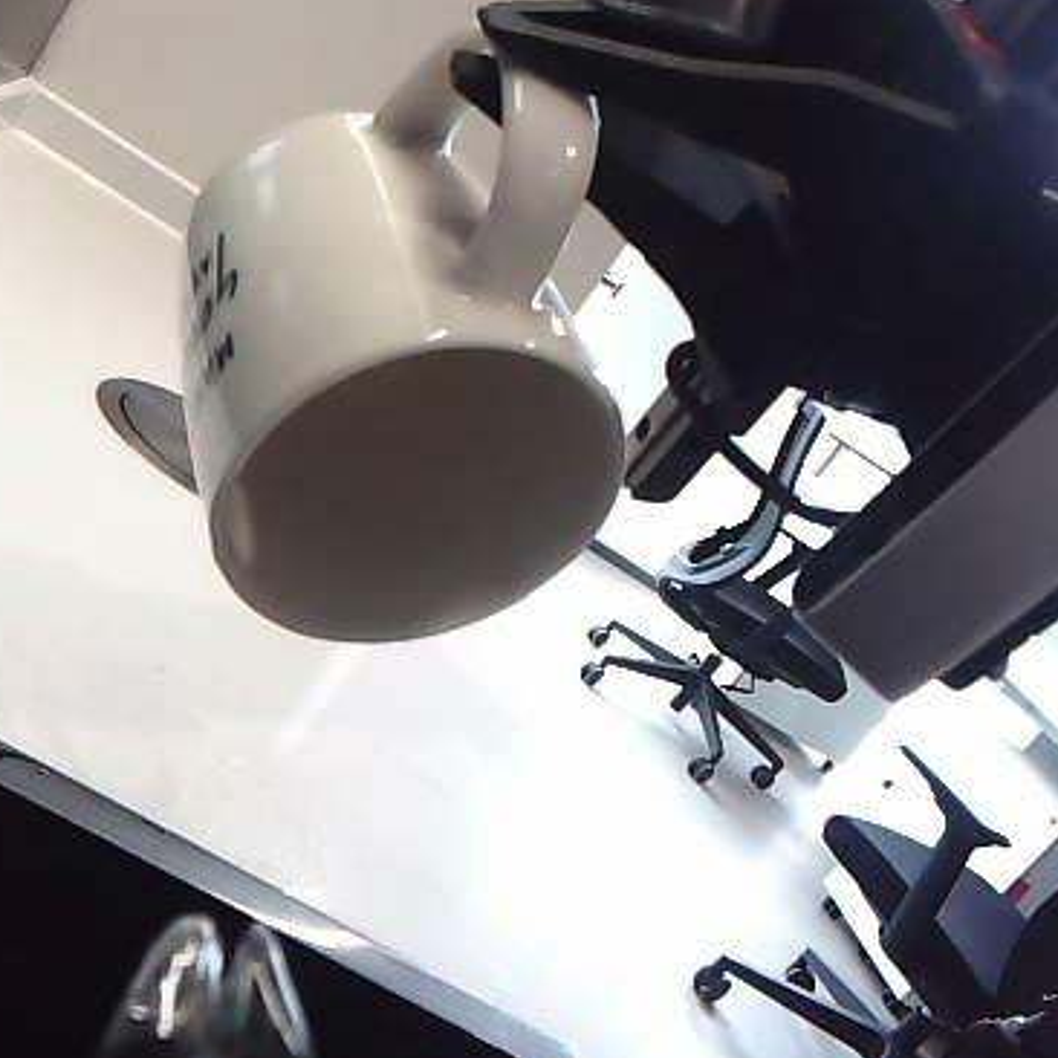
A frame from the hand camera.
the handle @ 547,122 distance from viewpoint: 25.0 centimeters
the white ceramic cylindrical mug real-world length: 12.3 centimeters
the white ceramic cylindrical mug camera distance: 28.3 centimeters
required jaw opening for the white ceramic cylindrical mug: 8.7 centimeters
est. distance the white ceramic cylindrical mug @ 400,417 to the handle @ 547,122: 7.0 centimeters
